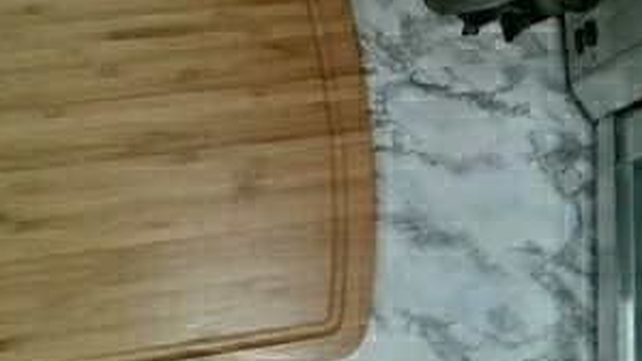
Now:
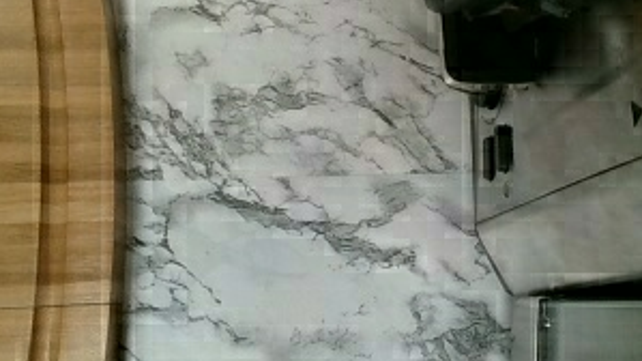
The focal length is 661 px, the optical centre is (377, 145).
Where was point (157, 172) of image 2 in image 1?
[374, 70]
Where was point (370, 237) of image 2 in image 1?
[501, 99]
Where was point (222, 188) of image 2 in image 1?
[412, 76]
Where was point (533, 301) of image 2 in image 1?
[610, 118]
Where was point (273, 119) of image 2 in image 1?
[437, 32]
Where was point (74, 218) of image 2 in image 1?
[342, 97]
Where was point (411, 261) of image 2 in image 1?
[527, 111]
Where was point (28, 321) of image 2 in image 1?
[328, 155]
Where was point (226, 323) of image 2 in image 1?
[425, 153]
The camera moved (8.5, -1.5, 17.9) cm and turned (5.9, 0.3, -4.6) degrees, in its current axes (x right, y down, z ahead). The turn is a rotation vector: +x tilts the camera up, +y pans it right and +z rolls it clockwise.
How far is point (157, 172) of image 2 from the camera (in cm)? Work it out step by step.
In image 1: (374, 70)
Lens distortion: small
Corrected for the turn = (374, 70) rotated by (-5.9, -0.3, 4.6) degrees = (374, 138)
Disparity in x = 374 - 157 = 217 px
Pixels from centre = 374 - 377 = -3 px
Depth = (focal length * move right - pixels from centre * move ahead) / disparity = (661 * 8.5 - (-3) * 17.9) / 217 = (5618.5 - (-53.7)) / 217 = 5672.2 / 217 = 26.1 cm
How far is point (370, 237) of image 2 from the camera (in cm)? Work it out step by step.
In image 1: (501, 99)
Lens distortion: small
Corrected for the turn = (501, 99) rotated by (-5.9, -0.3, 4.6) degrees = (498, 177)
Disparity in x = 498 - 370 = 128 px
Pixels from centre = 498 - 377 = 121 px
Depth = (focal length * move right - pixels from centre * move ahead) / disparity = (661 * 8.5 - 121 * 17.9) / 128 = (5618.5 - 2165.9) / 128 = 3452.6 / 128 = 27.0 cm
